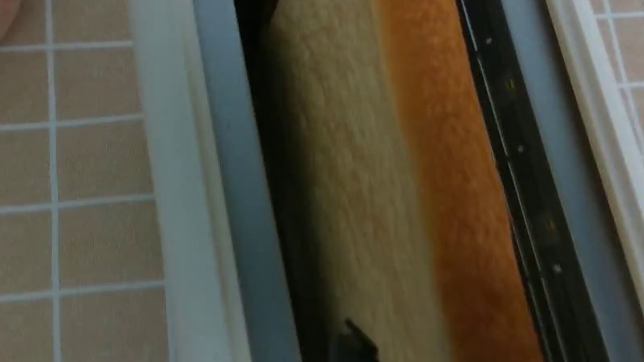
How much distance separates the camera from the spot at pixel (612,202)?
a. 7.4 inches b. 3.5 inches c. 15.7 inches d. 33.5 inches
a
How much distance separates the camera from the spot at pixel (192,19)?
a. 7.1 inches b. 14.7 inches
a
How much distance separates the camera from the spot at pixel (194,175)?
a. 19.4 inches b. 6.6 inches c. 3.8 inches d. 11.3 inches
b
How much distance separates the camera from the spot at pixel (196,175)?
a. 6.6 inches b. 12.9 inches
a
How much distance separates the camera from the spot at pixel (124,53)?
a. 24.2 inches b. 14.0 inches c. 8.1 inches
b
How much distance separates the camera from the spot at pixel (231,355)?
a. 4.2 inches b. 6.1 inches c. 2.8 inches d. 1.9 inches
b
